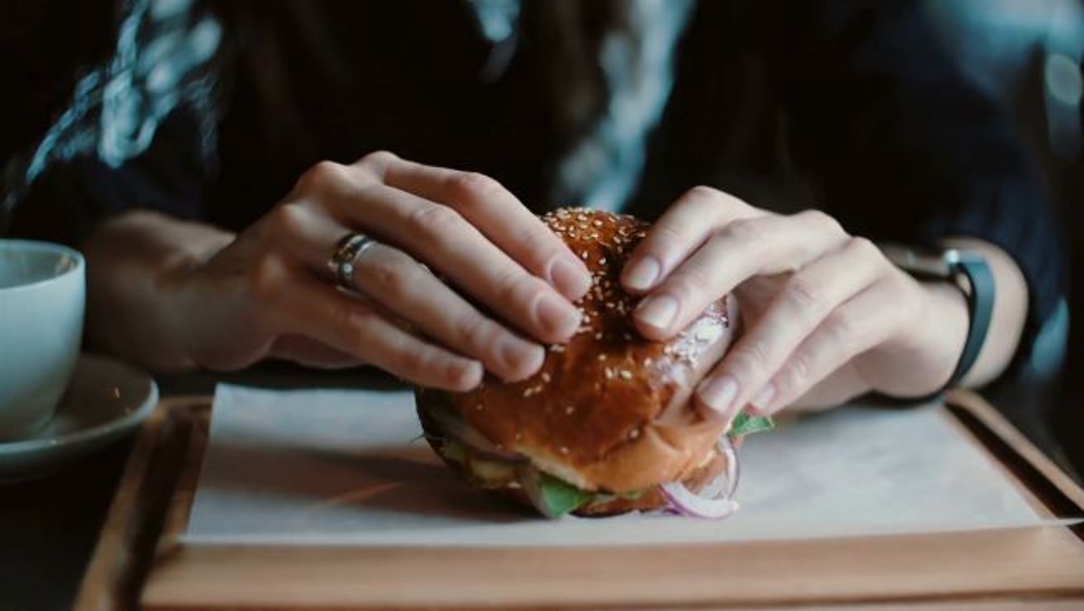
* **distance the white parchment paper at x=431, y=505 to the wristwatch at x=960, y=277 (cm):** 27.0
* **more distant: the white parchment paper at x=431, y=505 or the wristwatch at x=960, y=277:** wristwatch
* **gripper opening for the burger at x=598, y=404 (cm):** 10.8
